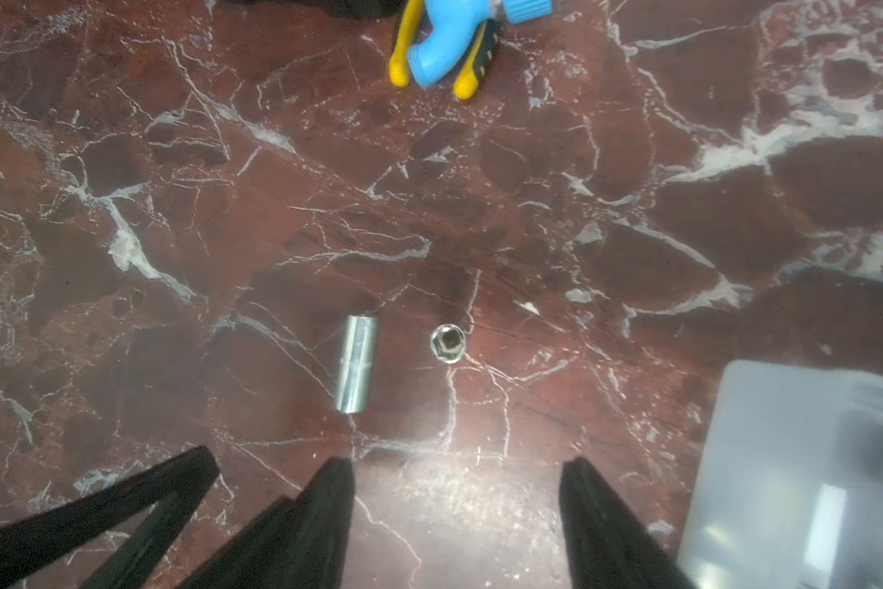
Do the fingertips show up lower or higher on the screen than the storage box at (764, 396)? The fingertips are lower in the picture.
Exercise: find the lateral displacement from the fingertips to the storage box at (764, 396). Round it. Approximately 13 centimeters to the right.
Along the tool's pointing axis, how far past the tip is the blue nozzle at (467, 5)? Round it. Approximately 15 centimeters.
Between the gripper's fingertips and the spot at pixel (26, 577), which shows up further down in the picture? In the picture, the spot at pixel (26, 577) appears further down.
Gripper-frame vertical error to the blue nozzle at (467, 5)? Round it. It's 11 centimeters up.
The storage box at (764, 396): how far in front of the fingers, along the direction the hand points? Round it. 5 centimeters forward.
